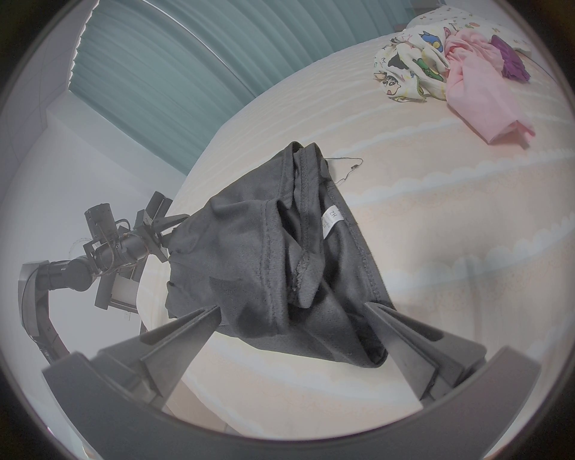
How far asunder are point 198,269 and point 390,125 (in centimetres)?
30.2

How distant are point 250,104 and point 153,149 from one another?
1772mm

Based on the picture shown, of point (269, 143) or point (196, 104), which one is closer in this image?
point (269, 143)

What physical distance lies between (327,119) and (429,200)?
0.709 feet

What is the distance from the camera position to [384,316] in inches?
2.64

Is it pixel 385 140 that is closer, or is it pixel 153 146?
pixel 385 140

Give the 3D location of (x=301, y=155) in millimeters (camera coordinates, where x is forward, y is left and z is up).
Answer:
(157, -16, 81)

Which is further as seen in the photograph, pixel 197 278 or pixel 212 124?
pixel 212 124

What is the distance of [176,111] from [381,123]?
2.056 meters

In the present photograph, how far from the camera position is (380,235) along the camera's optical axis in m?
0.110

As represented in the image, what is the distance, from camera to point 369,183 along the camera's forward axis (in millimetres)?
135

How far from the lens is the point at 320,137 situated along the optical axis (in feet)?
0.699

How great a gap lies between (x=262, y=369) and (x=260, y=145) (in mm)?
397

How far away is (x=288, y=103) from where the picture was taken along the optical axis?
391 mm

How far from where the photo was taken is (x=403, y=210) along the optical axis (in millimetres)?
106

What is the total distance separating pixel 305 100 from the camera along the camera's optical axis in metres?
0.332

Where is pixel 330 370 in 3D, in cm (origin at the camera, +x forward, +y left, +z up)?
(8.5, -3.1, -9.9)

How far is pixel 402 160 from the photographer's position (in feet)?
0.401

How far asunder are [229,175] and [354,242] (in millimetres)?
339

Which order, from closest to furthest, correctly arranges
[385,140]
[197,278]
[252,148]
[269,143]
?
[385,140], [197,278], [269,143], [252,148]

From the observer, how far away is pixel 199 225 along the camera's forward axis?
0.693 ft

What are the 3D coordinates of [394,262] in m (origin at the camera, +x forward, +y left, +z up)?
(0.096, -0.077, -0.023)

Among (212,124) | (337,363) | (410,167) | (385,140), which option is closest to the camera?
(337,363)
